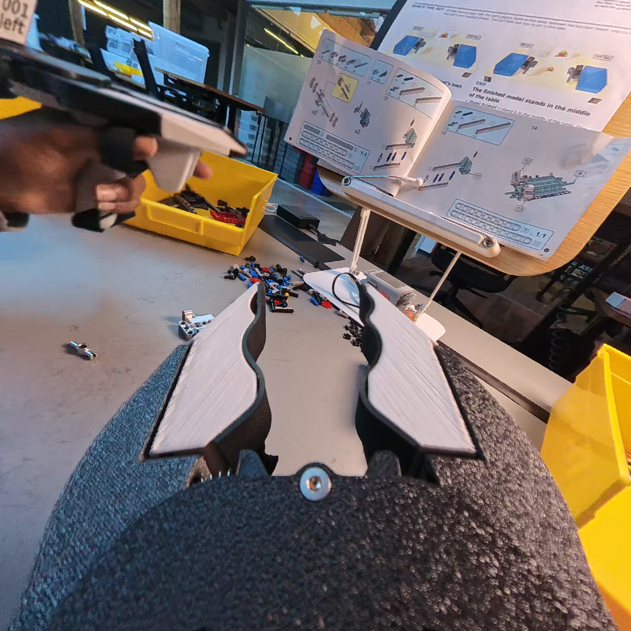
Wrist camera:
Of the spot at 17,607 and the spot at 110,185, which one is farther from the camera?
=> Farther: the spot at 110,185
please estimate depth for the spot at 597,177
=> Somewhere near 10 inches.
depth from camera for the spot at 322,222
=> Its depth is about 138 inches.
Estimate how far the spot at 331,203 lies from the spot at 17,607 in the physical scene.
=> 205 inches or so.
Compared with the spot at 545,308, is the spot at 87,383 closer to the camera? Answer yes or no.
=> Yes
